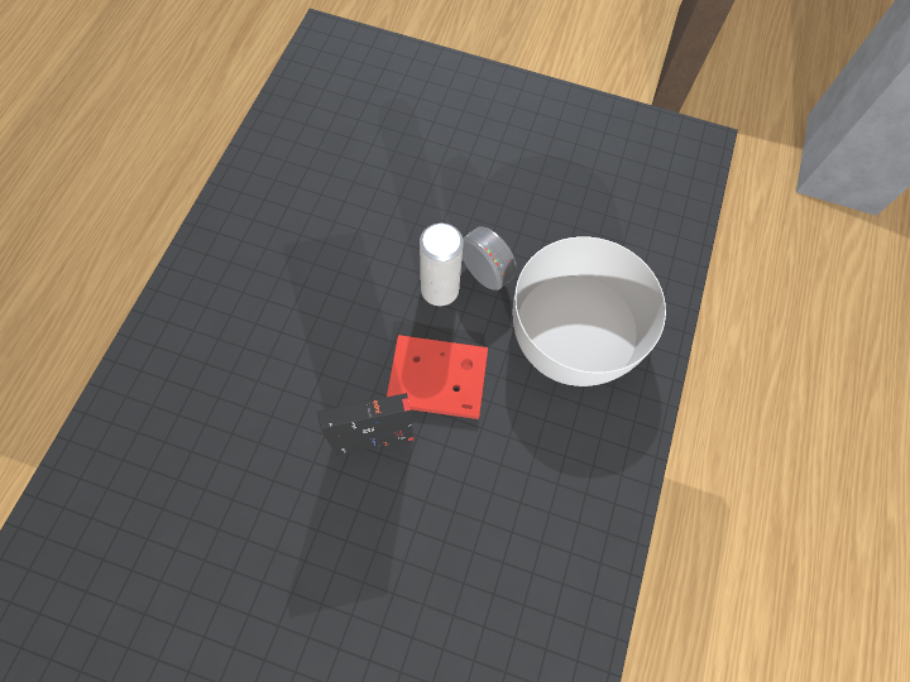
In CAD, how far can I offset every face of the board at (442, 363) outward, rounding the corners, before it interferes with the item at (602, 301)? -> 4 cm
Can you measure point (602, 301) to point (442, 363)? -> 24 cm
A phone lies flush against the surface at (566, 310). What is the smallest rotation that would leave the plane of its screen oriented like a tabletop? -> 0 degrees
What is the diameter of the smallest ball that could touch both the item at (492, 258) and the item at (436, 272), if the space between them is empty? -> 2 cm
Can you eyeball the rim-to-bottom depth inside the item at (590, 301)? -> 8 cm
